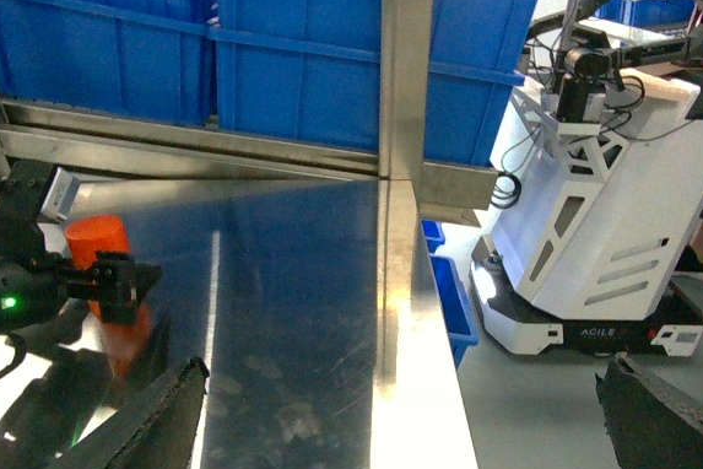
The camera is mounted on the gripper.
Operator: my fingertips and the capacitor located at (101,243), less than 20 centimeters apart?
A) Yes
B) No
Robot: B)
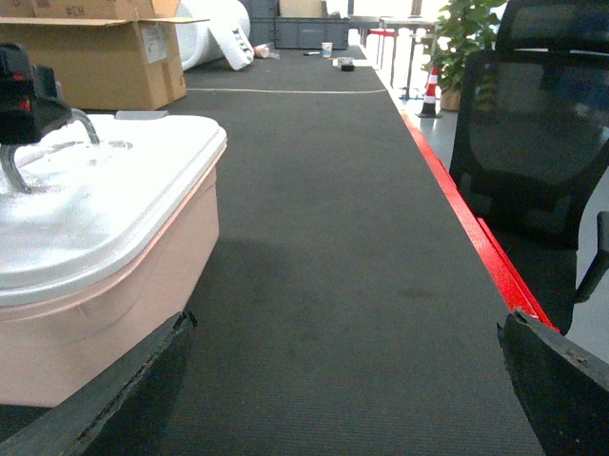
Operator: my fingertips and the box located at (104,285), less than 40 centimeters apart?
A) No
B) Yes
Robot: B)
